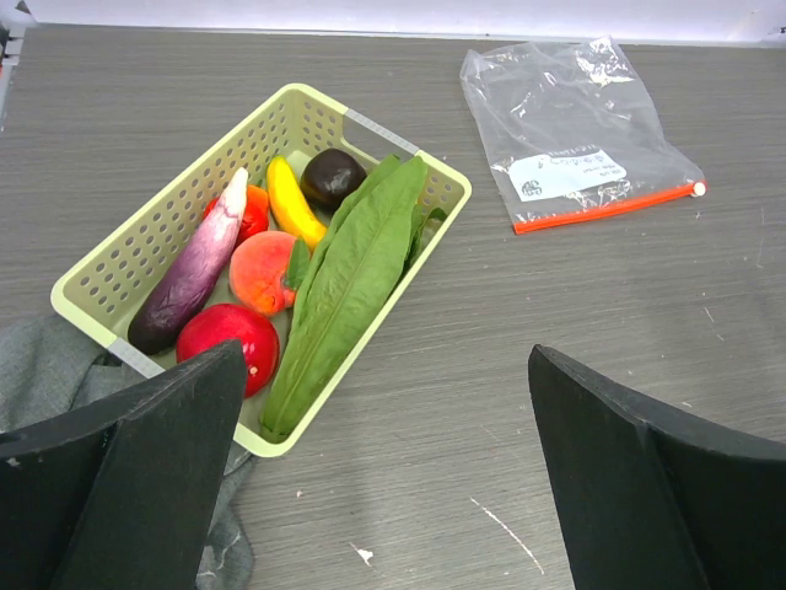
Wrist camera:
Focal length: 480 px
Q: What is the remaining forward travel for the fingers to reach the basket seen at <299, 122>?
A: 36.6 centimetres from the fingertips.
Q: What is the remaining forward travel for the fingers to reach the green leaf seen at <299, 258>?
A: 19.1 centimetres from the fingertips.
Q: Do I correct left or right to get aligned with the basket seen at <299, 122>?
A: Left, no doubt.
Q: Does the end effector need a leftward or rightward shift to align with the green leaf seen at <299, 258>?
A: Left, as far as I can tell.
